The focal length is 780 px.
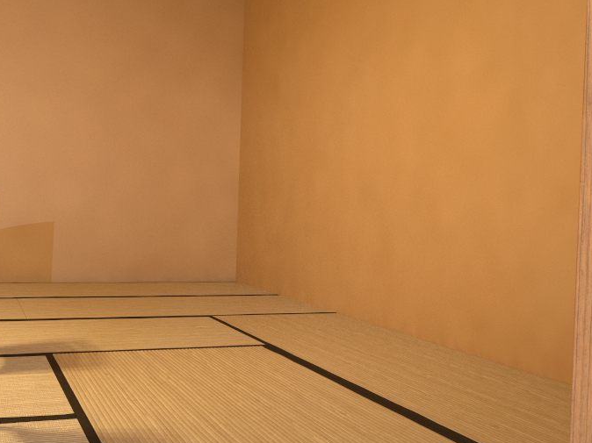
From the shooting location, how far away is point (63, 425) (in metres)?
2.17

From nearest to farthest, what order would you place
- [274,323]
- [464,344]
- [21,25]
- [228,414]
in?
[228,414] → [464,344] → [274,323] → [21,25]

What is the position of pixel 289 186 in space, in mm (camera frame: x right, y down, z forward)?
(-47, -250, 5545)

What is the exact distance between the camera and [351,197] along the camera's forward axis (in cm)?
465

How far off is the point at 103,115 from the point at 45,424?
426 centimetres

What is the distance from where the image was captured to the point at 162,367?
3011mm

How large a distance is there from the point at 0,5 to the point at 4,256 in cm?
188

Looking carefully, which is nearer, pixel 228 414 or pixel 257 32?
pixel 228 414

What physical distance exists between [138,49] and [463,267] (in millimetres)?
3673

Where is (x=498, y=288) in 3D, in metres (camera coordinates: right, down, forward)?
(0.87, 0.29, 3.36)

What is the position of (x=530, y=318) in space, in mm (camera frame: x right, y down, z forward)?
(951, 395, 3165)

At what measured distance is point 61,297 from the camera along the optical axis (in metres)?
5.06

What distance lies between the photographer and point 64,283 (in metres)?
5.93

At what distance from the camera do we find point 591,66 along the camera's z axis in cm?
44

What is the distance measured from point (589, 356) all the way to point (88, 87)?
6.02 meters

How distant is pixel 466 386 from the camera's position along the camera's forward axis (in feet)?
9.37

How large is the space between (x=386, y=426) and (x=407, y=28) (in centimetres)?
247

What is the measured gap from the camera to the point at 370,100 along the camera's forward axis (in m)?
4.47

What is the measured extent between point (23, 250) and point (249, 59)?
92.8 inches

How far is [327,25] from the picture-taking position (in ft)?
16.5

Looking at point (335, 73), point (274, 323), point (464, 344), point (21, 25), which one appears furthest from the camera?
point (21, 25)

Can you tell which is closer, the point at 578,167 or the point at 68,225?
the point at 578,167

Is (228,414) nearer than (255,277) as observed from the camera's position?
Yes
